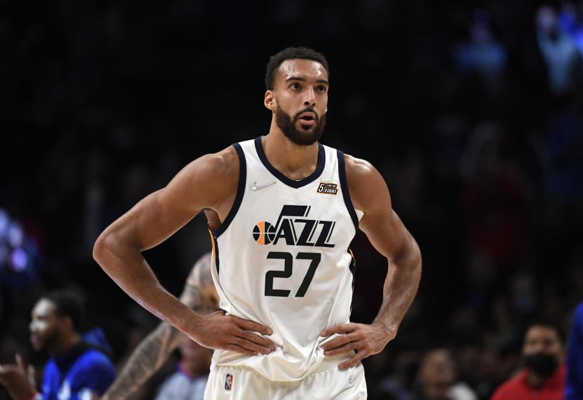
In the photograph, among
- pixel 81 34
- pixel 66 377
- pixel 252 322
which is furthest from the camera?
pixel 81 34

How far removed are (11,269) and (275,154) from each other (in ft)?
36.5

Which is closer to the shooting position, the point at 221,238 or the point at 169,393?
the point at 221,238

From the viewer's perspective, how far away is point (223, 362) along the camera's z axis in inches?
355

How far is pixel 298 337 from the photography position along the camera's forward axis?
8828 millimetres

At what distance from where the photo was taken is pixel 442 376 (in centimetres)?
1697

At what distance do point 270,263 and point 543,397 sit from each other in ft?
22.4

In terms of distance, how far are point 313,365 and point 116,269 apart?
109 centimetres

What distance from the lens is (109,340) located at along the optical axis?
790 inches

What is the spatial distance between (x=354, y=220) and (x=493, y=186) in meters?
13.6

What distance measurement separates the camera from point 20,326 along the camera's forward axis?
1895cm

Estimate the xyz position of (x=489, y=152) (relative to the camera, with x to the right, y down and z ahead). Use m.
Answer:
(2.57, -0.62, 23.09)

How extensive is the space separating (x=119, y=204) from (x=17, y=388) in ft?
33.2

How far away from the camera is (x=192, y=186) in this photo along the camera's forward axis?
8.86 m

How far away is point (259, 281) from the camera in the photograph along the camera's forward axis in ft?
29.0

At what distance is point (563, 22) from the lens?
27.4m

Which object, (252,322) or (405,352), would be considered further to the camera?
(405,352)

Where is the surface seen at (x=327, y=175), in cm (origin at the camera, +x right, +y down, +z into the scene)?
(19, -13, 927)

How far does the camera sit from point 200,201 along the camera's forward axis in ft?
29.1

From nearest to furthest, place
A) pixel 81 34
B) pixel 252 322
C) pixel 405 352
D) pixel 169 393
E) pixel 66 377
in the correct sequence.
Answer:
pixel 252 322
pixel 66 377
pixel 169 393
pixel 405 352
pixel 81 34

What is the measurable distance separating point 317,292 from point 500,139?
15309 millimetres

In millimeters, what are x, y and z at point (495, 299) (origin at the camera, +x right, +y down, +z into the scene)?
(2508, 1226, 21844)

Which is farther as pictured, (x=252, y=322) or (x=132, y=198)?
(x=132, y=198)
